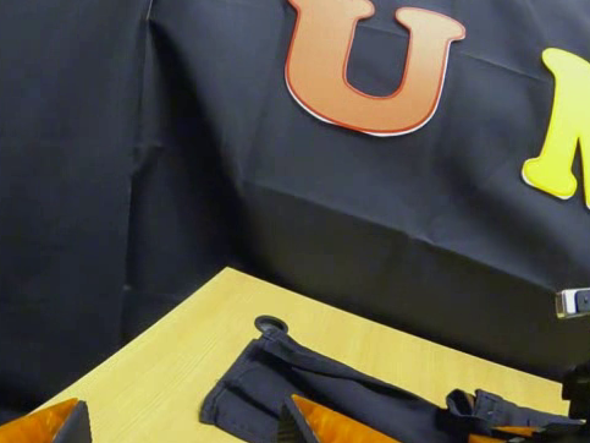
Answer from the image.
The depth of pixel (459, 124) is 58.9 centimeters.
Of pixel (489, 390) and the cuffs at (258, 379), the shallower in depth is the cuffs at (258, 379).
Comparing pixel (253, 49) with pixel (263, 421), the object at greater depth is pixel (253, 49).
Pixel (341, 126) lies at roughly 63.8 centimeters from the camera.
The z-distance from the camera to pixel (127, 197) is 72.0 centimeters.
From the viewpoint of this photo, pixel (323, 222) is 66.6 centimeters away.
